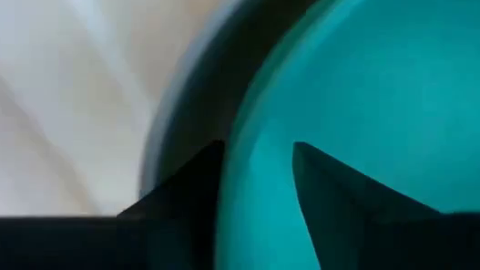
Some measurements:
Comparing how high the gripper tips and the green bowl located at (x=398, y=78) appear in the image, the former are lower.
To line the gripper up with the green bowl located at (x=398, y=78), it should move 0.051 m right and 0.027 m up.
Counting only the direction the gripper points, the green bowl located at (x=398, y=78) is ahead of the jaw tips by 0.011 m.
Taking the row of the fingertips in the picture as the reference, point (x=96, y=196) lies below it.
